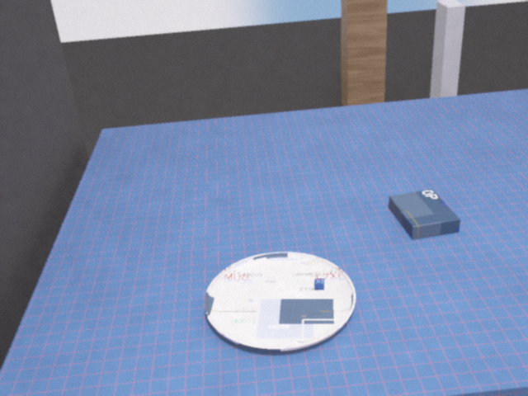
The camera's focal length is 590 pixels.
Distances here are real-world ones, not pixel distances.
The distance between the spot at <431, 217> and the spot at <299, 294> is 20.2 cm.
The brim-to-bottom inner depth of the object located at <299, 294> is 0.9 cm.
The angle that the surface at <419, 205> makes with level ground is 0 degrees.
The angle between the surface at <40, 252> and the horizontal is 90 degrees.
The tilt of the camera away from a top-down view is 61 degrees.
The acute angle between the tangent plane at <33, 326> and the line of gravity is 90 degrees.
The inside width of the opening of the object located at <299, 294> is 15.3 cm.
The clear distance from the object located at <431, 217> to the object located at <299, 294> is 11.3 cm.
